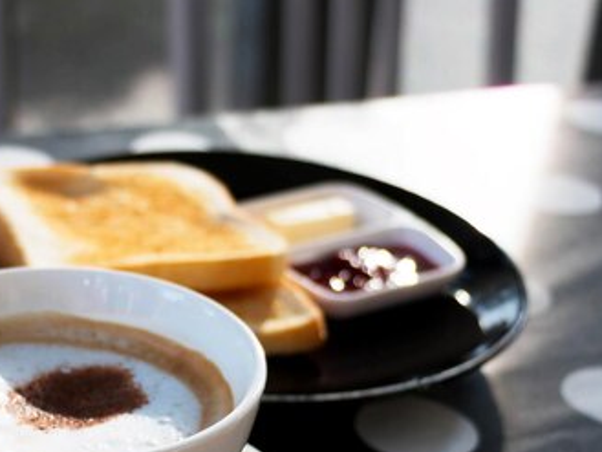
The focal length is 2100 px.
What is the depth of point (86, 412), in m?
0.604
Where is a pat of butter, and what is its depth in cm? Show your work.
Location: (311, 218)
Endpoints: (268, 222), (354, 213)
Size in pixels = √((354 − 268)² + (222 − 213)²) = 86 px
Actual size ≈ 3.4 cm
Distance = focal length × actual size ÷ size in pixels = 2100 × 3.4 ÷ 86 = 83.0 cm
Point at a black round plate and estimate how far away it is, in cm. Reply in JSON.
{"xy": [376, 333], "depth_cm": 76.6}
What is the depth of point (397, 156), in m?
0.935
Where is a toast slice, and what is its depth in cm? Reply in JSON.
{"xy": [129, 222], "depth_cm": 82.0}
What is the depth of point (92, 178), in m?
0.851
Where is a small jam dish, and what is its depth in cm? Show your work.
Location: (376, 268)
Endpoints: (293, 279), (465, 258)
Size in pixels = √((465 − 293)² + (279 − 258)²) = 173 px
Actual size ≈ 6.6 cm
Distance = focal length × actual size ÷ size in pixels = 2100 × 6.6 ÷ 173 = 80.1 cm
